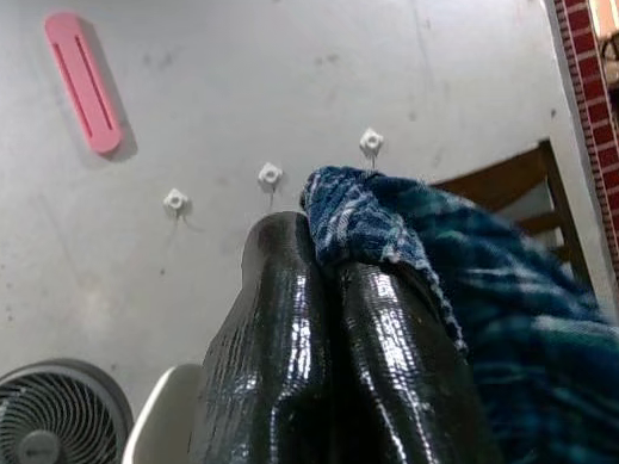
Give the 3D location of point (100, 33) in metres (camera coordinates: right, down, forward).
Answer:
(-0.442, -0.419, 0.986)

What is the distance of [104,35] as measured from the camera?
987 millimetres

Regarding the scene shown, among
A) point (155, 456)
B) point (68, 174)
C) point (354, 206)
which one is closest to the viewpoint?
point (354, 206)

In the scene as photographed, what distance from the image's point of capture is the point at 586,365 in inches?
3.14

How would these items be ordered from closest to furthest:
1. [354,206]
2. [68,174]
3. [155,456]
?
[354,206] < [155,456] < [68,174]

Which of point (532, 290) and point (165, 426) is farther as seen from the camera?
point (165, 426)

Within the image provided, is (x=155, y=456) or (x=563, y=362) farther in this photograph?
(x=155, y=456)

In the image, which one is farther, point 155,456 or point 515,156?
point 515,156

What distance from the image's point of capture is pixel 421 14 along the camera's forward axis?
1.034 meters

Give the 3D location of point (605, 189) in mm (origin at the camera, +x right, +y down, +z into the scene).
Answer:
(652, -96, 1102)

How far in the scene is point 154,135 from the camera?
1.026m

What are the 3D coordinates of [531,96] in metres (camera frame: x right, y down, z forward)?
(0.485, -0.300, 1.078)

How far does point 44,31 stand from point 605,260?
52.27 inches

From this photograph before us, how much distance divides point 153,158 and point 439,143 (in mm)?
627

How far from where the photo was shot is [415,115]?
1065mm

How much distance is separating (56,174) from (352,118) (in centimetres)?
65.4

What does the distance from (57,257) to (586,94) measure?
120.9 cm

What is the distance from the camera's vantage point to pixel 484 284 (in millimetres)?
88

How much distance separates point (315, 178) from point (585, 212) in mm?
1191

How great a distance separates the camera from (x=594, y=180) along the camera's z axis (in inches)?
43.39

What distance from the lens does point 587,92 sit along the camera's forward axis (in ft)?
3.515

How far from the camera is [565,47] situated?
1.060 meters
